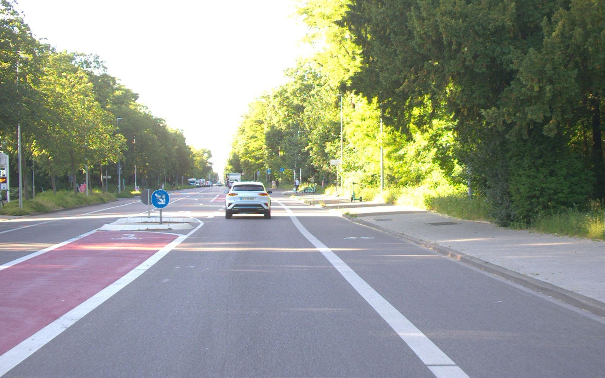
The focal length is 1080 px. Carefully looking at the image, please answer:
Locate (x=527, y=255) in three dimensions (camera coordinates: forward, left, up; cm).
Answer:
(1935, -408, -126)

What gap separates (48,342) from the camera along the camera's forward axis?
1000cm

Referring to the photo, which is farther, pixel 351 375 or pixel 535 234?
pixel 535 234

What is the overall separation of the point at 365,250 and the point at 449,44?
5853 millimetres

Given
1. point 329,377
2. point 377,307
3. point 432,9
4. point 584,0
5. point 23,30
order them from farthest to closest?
point 23,30, point 432,9, point 584,0, point 377,307, point 329,377

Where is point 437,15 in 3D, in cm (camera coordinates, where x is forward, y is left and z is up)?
(2416, -306, 377)

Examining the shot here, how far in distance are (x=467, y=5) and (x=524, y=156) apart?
430 centimetres

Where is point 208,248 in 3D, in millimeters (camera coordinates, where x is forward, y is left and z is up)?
(23509, 2007, -1374)

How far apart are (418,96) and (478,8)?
450 cm

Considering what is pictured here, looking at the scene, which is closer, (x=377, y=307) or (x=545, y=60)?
(x=377, y=307)

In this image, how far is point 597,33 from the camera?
76.7ft

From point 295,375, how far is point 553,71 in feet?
54.4

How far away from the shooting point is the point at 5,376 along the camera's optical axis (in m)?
8.30

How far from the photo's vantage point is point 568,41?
22939 mm

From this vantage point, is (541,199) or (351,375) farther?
(541,199)

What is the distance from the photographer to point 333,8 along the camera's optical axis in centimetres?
7794

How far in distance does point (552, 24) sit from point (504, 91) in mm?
4558

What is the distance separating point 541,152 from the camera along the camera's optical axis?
2725cm

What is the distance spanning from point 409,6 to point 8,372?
18.8 metres

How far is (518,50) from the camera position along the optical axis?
962 inches

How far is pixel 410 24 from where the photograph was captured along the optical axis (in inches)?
1027

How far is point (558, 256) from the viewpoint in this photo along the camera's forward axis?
18963 millimetres

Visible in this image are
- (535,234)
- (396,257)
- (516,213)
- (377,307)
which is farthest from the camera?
(516,213)
